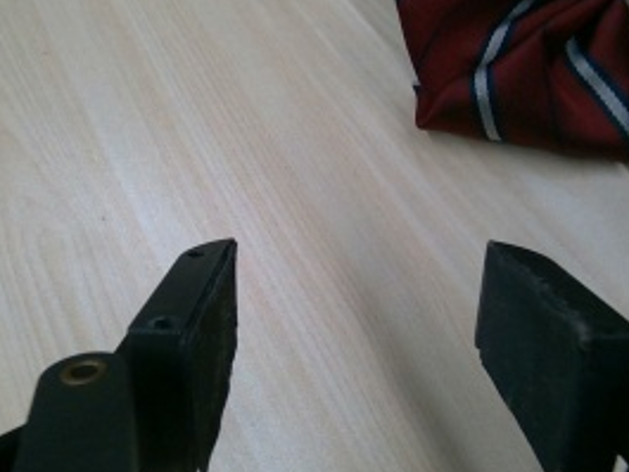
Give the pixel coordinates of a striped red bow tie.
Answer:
(625, 62)

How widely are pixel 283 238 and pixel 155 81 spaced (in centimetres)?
8.3

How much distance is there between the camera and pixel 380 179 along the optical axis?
0.575ft

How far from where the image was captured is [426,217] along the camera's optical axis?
17.0cm

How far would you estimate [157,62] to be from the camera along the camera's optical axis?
202 mm

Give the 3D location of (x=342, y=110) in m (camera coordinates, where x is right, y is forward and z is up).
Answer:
(0.010, 0.183, 0.045)

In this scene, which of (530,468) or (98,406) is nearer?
(98,406)

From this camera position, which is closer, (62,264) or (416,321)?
(416,321)

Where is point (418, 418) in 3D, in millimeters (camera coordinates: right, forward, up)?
(32, 156, -55)

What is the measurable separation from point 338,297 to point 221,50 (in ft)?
0.34

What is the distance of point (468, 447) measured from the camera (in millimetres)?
152

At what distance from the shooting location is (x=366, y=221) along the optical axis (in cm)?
17.3

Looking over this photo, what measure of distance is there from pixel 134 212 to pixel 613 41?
164mm

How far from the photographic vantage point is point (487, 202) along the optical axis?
0.17 m

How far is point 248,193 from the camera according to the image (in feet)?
0.60

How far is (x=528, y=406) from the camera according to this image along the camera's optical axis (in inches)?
3.27

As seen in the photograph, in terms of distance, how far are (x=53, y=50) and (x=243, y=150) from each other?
9.9cm

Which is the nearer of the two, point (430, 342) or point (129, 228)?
point (430, 342)
